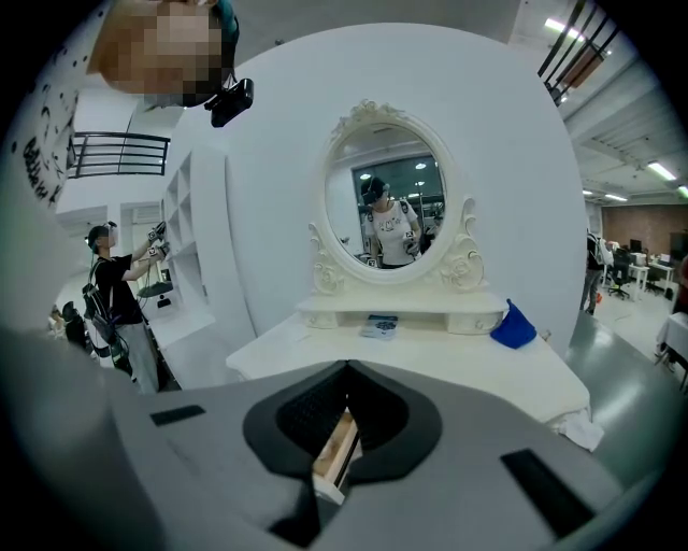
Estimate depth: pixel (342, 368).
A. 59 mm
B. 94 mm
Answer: B. 94 mm
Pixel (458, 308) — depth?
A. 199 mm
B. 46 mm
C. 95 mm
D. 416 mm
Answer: D. 416 mm
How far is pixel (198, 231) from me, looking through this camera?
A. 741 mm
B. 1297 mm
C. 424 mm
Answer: A. 741 mm
